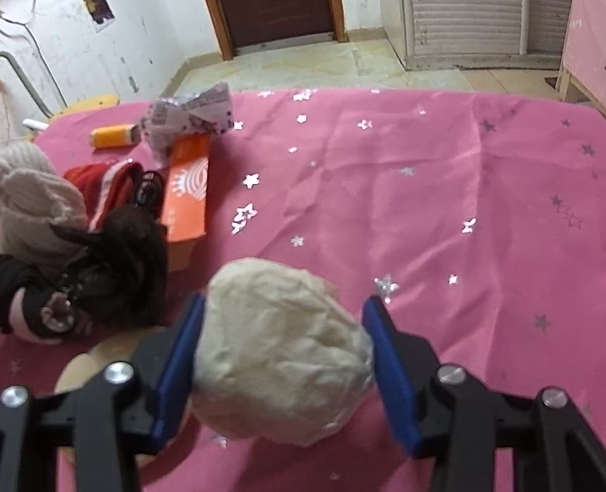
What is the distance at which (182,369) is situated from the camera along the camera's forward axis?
0.089 metres

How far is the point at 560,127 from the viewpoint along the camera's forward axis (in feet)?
0.663

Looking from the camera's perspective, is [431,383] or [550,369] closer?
[431,383]

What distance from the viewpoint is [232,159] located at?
235 mm

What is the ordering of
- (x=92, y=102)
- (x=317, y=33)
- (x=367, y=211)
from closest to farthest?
(x=367, y=211)
(x=92, y=102)
(x=317, y=33)

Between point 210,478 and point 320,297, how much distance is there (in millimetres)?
81

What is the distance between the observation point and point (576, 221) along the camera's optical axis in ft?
0.509

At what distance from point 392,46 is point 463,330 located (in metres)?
2.338

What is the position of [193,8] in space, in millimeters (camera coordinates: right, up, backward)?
(-744, 1628, -2063)

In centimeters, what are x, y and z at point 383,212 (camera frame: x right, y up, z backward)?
(4.1, 1.7, -18.4)

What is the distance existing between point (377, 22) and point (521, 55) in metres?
1.019

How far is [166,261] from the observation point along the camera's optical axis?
0.499 ft

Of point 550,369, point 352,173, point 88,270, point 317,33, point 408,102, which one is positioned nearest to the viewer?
point 550,369

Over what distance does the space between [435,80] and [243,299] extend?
6.504 feet

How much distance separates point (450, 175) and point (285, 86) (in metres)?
1.930

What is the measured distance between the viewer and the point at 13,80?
87.4 cm

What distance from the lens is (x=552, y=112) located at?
0.215m

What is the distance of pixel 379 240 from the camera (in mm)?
173

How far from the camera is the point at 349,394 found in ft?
0.329

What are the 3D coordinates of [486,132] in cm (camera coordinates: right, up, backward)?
(12.1, 7.2, -21.0)

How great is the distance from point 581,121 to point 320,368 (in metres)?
0.261

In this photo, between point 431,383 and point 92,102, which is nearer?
point 431,383

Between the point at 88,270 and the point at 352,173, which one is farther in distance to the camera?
the point at 352,173
